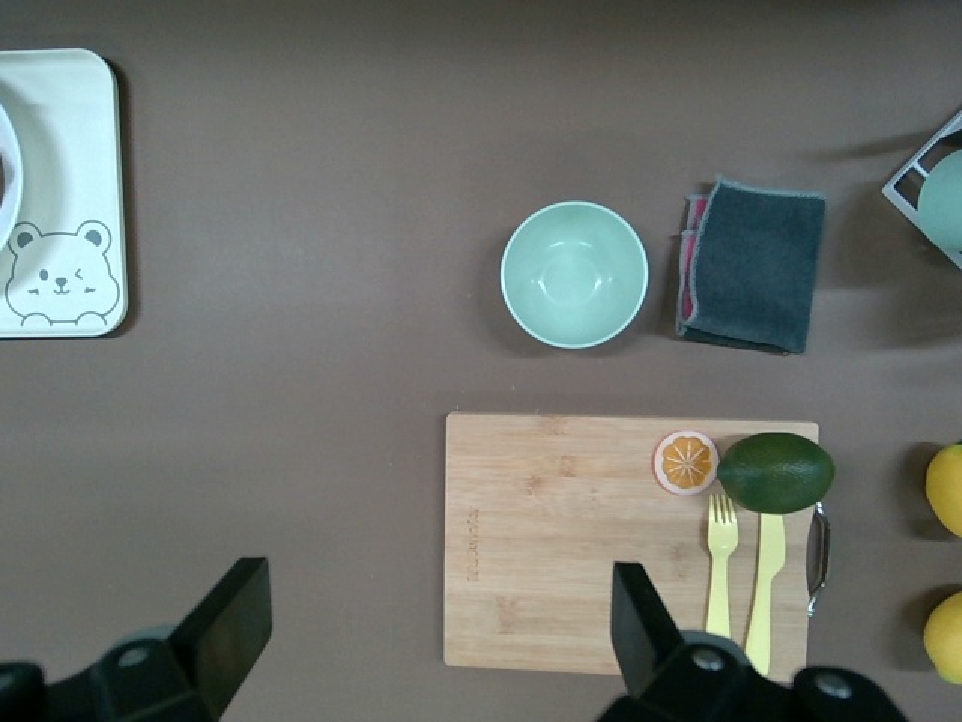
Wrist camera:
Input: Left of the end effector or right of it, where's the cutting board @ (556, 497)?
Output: Relative to my fingers, the cutting board @ (556, 497) is on my right.
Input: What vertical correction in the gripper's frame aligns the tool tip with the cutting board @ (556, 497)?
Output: The TCP, moving up or down in the end effector's frame to center on the cutting board @ (556, 497), needs to go 10.2cm down.
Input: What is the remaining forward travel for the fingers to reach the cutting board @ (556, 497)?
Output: For the fingertips to be even with the cutting board @ (556, 497), the arm must advance 35.1cm.
